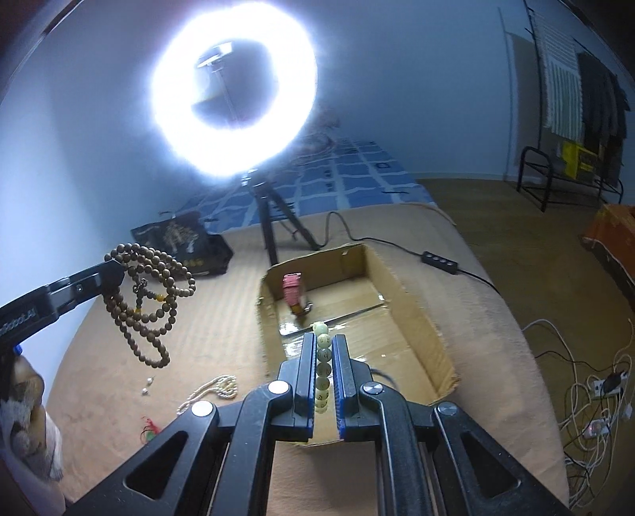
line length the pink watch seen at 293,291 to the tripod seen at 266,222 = 6 inches
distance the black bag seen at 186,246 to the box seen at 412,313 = 17 inches
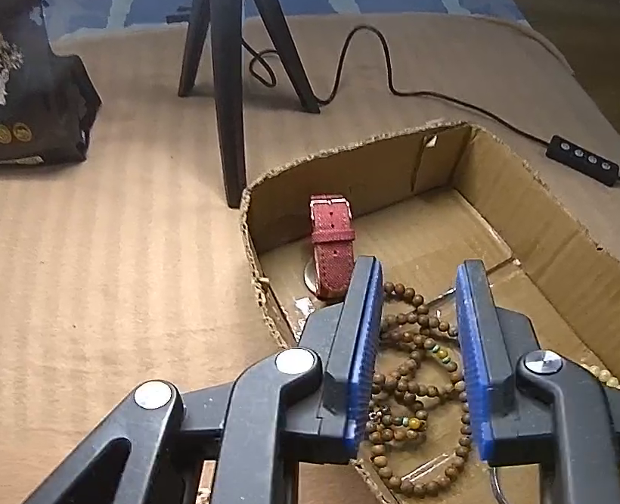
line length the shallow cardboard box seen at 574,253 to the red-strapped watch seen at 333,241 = 6 inches
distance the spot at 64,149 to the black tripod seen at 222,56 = 6 inches
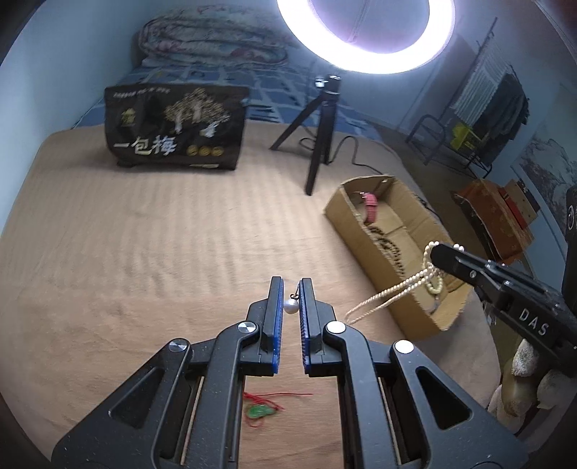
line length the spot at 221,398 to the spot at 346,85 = 76 inches
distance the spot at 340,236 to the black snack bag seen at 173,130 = 12 inches
